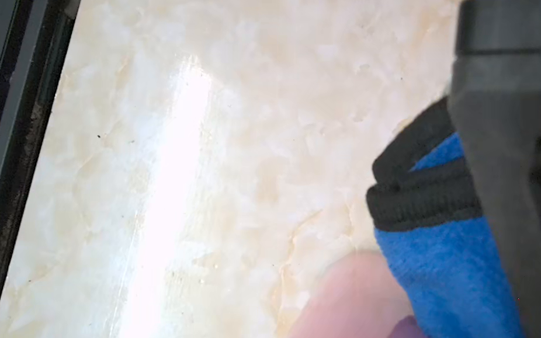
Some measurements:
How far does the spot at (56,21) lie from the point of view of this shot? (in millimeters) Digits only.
307
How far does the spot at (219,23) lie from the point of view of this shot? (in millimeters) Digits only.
282
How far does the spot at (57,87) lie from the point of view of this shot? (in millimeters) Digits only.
306
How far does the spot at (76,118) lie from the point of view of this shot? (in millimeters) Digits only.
282
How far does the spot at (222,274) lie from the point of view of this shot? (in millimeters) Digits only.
249
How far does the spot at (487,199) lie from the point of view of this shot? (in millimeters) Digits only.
63
